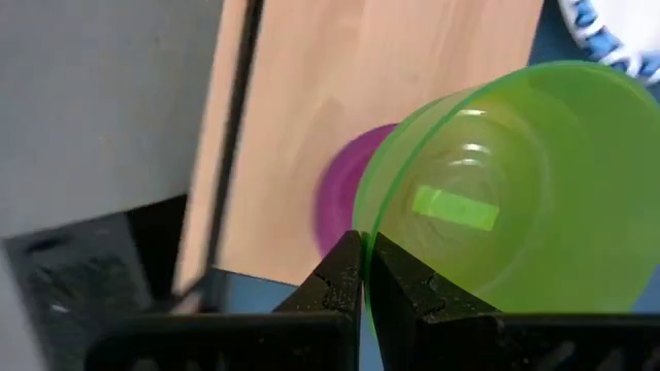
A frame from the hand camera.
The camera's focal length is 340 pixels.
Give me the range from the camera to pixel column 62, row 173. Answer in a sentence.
The distance between the lens and pixel column 62, row 173 is 115.7 centimeters.

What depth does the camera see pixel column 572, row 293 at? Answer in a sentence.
In camera coordinates, pixel column 572, row 293 has a depth of 13.9 centimeters.

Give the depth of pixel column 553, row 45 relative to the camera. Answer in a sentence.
In camera coordinates, pixel column 553, row 45 has a depth of 28.9 centimeters.

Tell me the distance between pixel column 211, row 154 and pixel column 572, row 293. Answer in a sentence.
distance from pixel column 211, row 154 to pixel column 572, row 293 is roughly 26.6 centimeters

